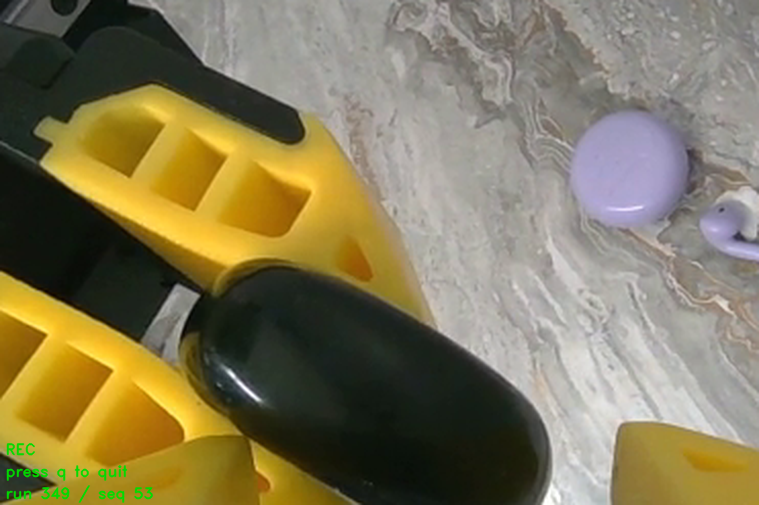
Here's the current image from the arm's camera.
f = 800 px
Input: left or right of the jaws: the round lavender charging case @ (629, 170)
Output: right
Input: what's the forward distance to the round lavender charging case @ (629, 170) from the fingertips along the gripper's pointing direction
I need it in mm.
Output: 223
